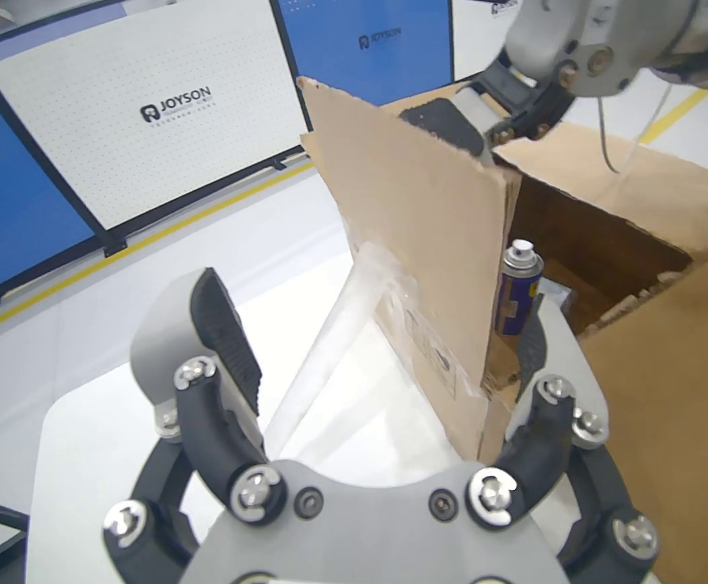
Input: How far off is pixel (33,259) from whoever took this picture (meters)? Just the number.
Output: 1.820
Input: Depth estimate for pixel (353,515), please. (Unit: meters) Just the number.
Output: 0.059
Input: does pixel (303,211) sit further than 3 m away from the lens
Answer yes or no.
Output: No.
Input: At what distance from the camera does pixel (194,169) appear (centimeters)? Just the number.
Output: 207.9
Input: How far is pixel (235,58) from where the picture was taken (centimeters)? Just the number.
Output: 188.7
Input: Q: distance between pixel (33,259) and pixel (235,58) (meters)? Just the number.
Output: 1.662
